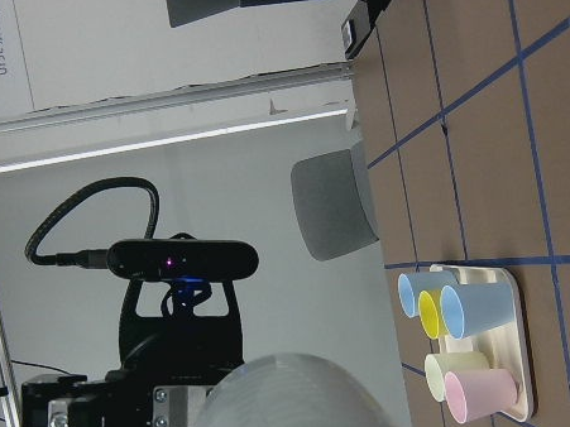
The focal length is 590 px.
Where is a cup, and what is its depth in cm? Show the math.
Position in the image: (477, 394)
Edges: (446, 401), (512, 379)
Apparent size = √((512 − 446)² + (401 − 379)²) = 70 px
True size ≈ 9.9 cm
Depth = focal length × true size / apparent size = 590 × 9.9 / 70 = 83.4 cm
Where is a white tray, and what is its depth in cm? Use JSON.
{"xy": [502, 344], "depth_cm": 85.9}
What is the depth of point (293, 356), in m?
0.18
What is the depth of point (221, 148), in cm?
249.8
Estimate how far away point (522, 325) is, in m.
0.79
